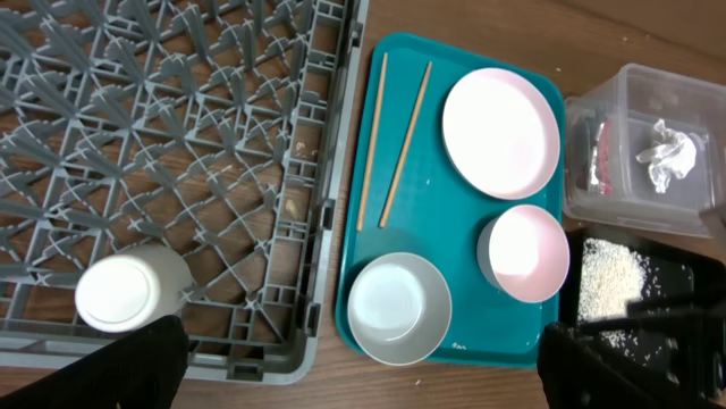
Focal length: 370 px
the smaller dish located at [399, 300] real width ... 11.6 cm.
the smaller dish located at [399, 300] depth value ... 44.6 cm.
